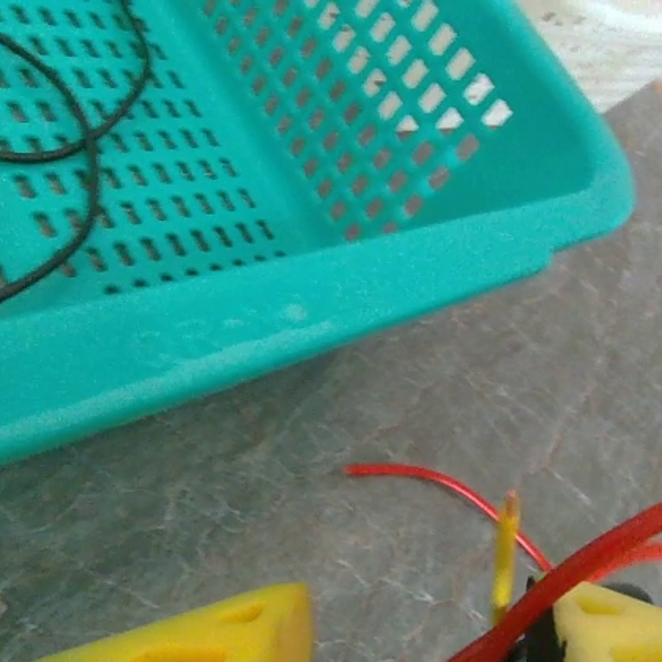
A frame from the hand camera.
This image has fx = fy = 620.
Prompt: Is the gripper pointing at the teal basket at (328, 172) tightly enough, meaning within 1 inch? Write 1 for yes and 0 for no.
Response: 0

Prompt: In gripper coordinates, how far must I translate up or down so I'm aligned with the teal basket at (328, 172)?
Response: 4.1 centimeters up.

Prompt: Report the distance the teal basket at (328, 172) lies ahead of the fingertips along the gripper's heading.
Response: 17.2 centimeters.

